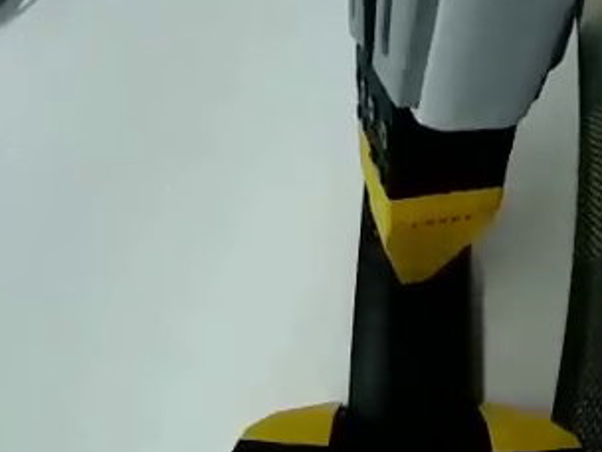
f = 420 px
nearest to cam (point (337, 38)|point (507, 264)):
point (507, 264)
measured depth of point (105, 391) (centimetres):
16
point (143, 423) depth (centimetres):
15
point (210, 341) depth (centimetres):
15
